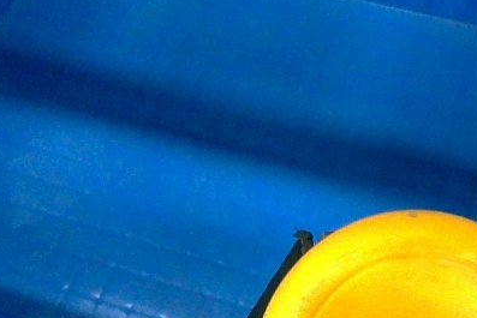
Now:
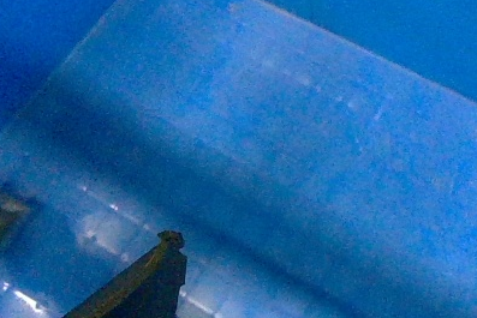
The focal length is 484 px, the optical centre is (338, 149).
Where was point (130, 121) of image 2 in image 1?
[61, 62]
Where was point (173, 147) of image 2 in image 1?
[100, 72]
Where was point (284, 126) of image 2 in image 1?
[185, 40]
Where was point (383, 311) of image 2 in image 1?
[285, 148]
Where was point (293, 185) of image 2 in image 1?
[200, 79]
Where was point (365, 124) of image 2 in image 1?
[249, 25]
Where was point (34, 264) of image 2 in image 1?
[1, 176]
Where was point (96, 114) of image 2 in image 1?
[32, 62]
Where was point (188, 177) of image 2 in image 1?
[115, 90]
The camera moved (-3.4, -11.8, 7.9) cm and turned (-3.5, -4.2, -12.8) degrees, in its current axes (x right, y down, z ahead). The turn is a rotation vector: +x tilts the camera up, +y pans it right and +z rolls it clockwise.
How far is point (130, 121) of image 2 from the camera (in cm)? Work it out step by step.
Match in image 1: (61, 62)
Lens distortion: small
Without the rotation = (61, 62) rotated by (3.5, 4.2, 12.8) degrees = (130, -19)
Shift in y = -19 - 121 = -140 px
Pixels from centre = -19 - 149 = -168 px
Depth = (focal length * move down - pixels from centre * move ahead) / shift = (484 * (-11.8) - (-168) * 7.9) / (-140) = (-5711.2 - (-1327.2)) / (-140) = -4384 / (-140) = 31.3 cm
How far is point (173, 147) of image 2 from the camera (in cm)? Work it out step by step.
Match in image 1: (100, 72)
Lens distortion: small
Without the rotation = (100, 72) rotated by (3.5, 4.2, 12.8) degrees = (165, -2)
Shift in y = -2 - 147 = -149 px
Pixels from centre = -2 - 149 = -151 px
Depth = (focal length * move down - pixels from centre * move ahead) / shift = (484 * (-11.8) - (-151) * 7.9) / (-149) = (-5711.2 - (-1192.9)) / (-149) = -4518.3 / (-149) = 30.3 cm
